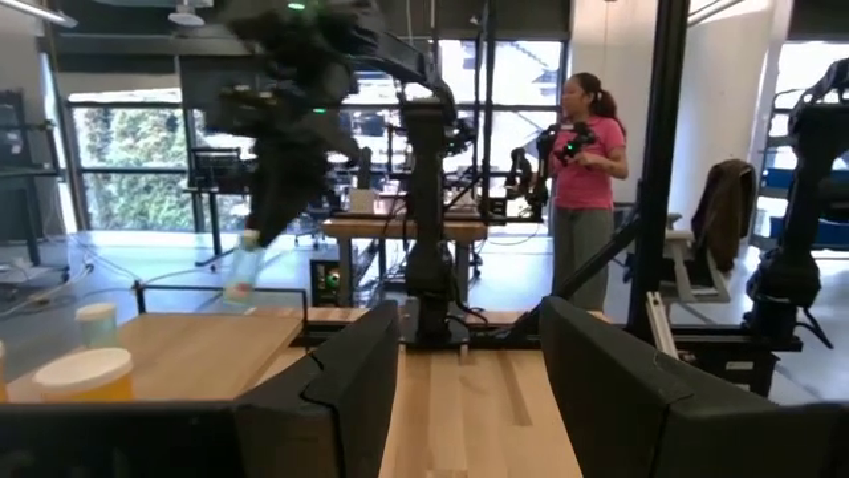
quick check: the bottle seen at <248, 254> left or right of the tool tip Left.
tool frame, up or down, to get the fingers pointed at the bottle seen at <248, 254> Down.
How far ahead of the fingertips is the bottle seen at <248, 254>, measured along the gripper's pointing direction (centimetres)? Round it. 26 cm.
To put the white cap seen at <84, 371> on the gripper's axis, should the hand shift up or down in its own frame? Down.
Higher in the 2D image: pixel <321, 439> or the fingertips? The fingertips.
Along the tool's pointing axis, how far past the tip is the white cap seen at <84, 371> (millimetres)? 108 mm.
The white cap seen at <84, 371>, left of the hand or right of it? Left.
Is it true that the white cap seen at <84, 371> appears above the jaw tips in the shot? No.
